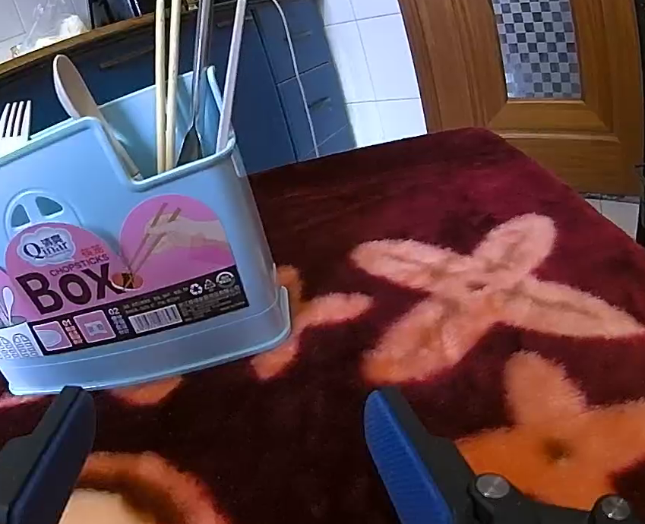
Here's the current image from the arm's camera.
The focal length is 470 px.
Prompt: If you measured from the camera, would pixel (172, 509) or pixel (117, 292) be closer?
Options: pixel (172, 509) | pixel (117, 292)
Response: pixel (172, 509)

Prompt: Estimate the real-world distance between pixel (27, 184) and pixel (103, 503).
Options: 6.7 cm | 1.4 cm | 14.6 cm | 3.0 cm
Response: 14.6 cm

Prompt: How much farther from the viewer is pixel (374, 121) than pixel (103, 503)?
Options: 228.0 cm | 61.8 cm | 95.5 cm | 147.5 cm
Response: 147.5 cm

Prompt: Pixel (608, 360) — depth?
Options: 12.0 cm | 17.1 cm
Response: 17.1 cm

Prompt: what depth is pixel (55, 485) at
Options: 7.7 cm | 14.8 cm
Response: 7.7 cm

Prompt: How far is pixel (27, 184) from where the picture was taken?
Options: 38.0 cm | 18.0 cm | 80.2 cm
Response: 18.0 cm

Prompt: Pixel (55, 485) from pixel (172, 509), distance?
Options: 24.9 cm | 17.6 cm | 8.7 cm | 12.4 cm
Response: 8.7 cm

